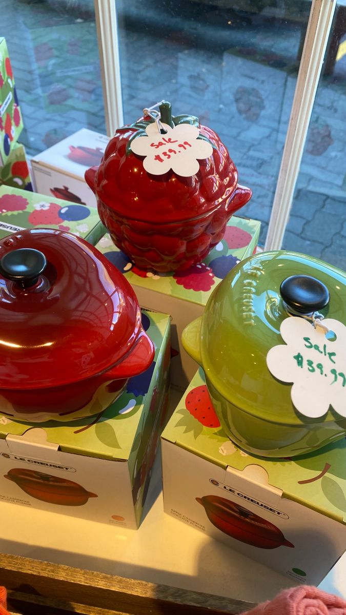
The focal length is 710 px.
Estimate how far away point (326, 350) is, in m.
0.428
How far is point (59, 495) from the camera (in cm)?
54.2
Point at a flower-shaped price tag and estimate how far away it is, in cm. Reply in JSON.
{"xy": [171, 149], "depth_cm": 50.5}
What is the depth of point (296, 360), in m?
0.426
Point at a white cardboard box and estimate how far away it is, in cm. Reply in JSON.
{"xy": [69, 166], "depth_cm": 73.1}
